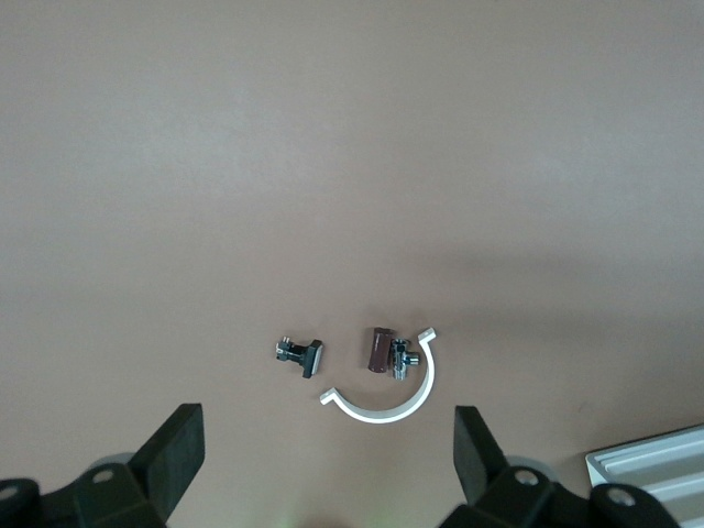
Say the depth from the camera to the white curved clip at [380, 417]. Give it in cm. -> 64.4
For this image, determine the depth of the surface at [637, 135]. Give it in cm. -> 58.6
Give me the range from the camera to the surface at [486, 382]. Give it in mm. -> 649
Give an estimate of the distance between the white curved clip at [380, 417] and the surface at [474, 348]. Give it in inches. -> 7.0
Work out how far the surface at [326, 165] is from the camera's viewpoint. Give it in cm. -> 59.3
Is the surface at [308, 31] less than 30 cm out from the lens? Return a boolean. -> false
